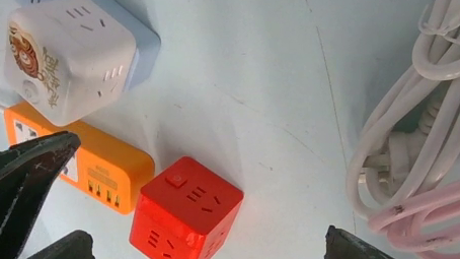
Question: With pixel x increasing to the right, is the orange power strip's x-coordinate minus the image centre's x positive or negative?
Answer: negative

Question: To reach the orange power strip from the image centre, should the gripper move away from or towards the image's right edge?
Answer: away from

Question: When handing tools across in bottom-to-top image order, which of the red cube socket or the orange power strip passes over first?
Answer: the red cube socket

